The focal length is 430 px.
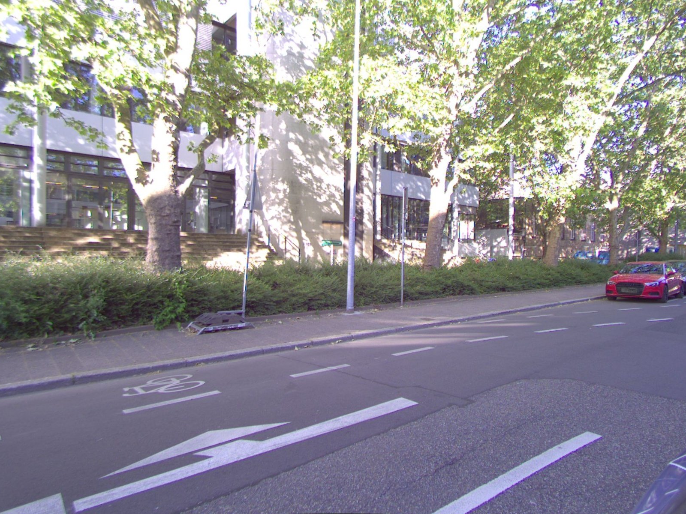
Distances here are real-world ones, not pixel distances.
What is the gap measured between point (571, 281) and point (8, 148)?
27012 mm

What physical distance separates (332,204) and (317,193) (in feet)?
3.28

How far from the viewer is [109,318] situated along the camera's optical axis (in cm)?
740

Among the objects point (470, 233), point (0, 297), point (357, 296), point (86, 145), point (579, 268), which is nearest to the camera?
point (0, 297)

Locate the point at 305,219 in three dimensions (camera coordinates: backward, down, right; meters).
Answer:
(-19.59, -1.64, -1.75)

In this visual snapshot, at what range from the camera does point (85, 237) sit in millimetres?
14075

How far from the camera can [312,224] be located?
1986 centimetres

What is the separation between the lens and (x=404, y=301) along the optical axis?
1200cm

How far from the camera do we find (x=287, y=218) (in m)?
19.1

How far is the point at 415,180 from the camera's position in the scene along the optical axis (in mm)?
31879

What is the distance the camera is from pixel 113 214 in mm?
22101

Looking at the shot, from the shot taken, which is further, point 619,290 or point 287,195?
point 287,195

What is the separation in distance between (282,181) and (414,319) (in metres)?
11.2

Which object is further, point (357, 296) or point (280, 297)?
point (357, 296)

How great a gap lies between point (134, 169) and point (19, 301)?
3198 mm

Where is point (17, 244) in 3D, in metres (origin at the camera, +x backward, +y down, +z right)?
(-12.41, -0.34, -9.51)

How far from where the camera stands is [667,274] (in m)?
14.9

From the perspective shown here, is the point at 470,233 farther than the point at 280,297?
Yes

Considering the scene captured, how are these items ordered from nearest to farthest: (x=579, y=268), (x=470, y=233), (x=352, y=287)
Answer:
(x=352, y=287) → (x=579, y=268) → (x=470, y=233)

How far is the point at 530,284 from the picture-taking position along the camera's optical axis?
1693 cm

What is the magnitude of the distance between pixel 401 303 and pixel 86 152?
15.1 metres

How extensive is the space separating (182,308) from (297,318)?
2554 millimetres

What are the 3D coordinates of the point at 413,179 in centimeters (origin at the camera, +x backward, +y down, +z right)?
(-3165, -558, 521)
